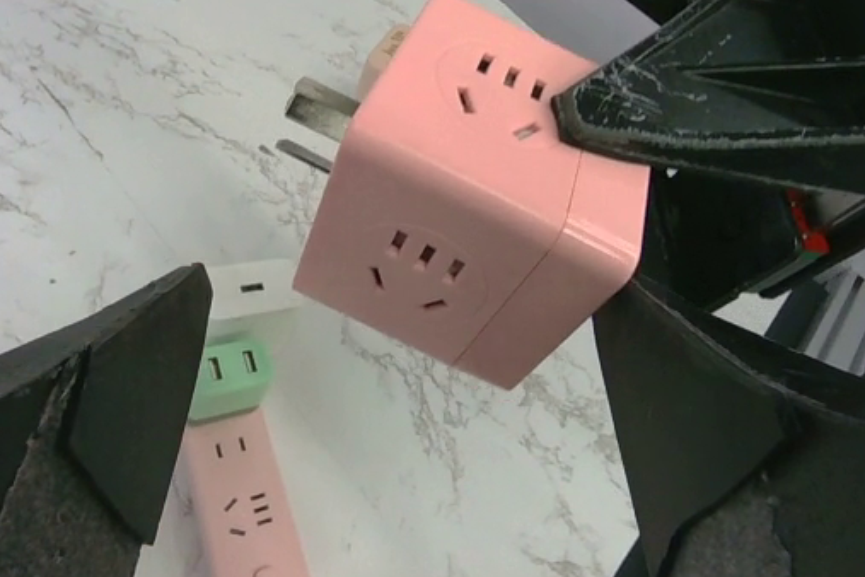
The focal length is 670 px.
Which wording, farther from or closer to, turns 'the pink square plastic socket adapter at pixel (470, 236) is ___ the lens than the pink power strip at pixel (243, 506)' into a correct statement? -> closer to
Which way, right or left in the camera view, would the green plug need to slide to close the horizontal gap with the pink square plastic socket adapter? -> right
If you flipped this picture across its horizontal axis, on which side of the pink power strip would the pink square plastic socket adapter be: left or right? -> right
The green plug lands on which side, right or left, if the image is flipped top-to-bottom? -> left
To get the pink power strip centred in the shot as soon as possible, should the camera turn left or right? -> left
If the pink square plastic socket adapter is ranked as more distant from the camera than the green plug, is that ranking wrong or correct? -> wrong
